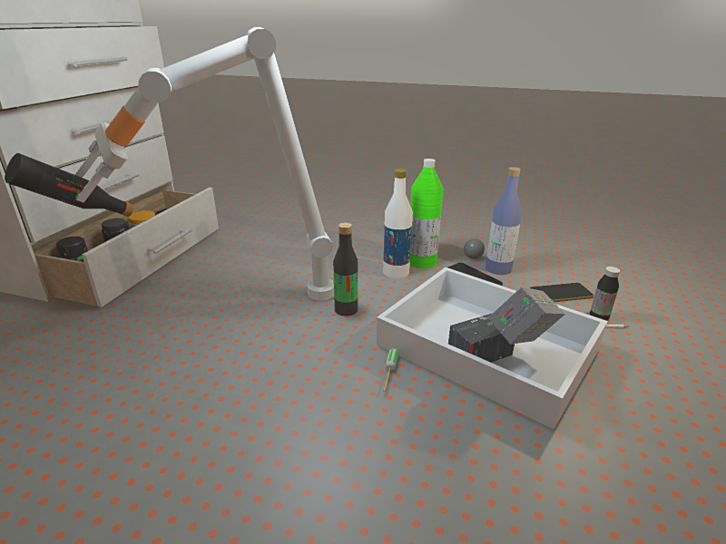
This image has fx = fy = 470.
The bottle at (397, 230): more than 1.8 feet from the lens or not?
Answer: Yes
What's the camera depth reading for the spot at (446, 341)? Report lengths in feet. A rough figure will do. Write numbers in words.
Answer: Four feet
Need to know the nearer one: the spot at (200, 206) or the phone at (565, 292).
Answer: The phone at (565, 292)
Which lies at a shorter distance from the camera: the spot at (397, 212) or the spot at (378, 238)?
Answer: The spot at (397, 212)
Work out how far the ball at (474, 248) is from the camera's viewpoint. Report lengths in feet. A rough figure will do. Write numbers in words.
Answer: Five feet
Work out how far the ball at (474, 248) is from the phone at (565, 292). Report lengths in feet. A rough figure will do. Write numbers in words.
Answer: One foot
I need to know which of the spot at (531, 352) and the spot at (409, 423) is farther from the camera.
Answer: The spot at (531, 352)
